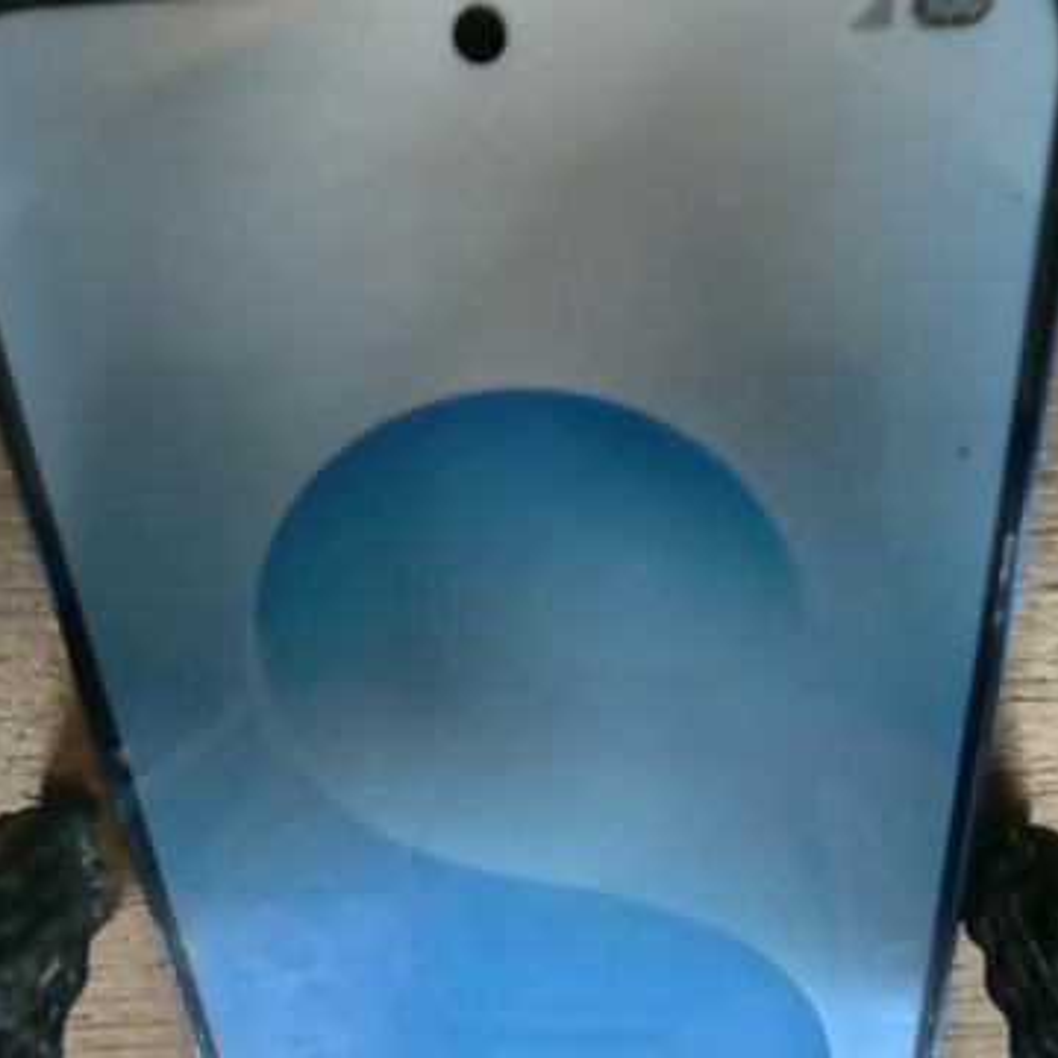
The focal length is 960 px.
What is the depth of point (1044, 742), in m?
0.09
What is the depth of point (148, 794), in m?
0.09
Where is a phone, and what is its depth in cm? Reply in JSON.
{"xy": [509, 307], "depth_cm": 6.8}
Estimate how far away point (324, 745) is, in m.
0.08
